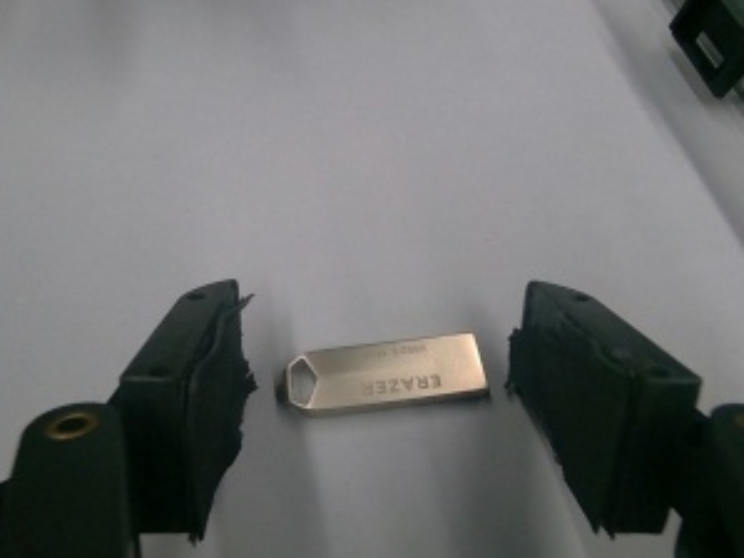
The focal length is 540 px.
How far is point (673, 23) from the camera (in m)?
0.148
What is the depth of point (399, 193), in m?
0.130
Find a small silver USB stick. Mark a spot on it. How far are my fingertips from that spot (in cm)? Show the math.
Where the fingertips would meet: pixel (377, 318), depth ≈ 11.2 cm
Small silver USB stick: pixel (386, 372), depth ≈ 10.6 cm
Forward = object depth − fingertip depth = 10.6 − 11.2 = -0.6 cm
Right of the fingertips ≈ 0.1 cm
Down from the fingertips ≈ 1.0 cm
Straight-line distance = √(forward² + right² + down²) = √((-0.6)² + 0.1² + 1.0²) = 1.2 cm
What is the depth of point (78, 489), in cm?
5.0
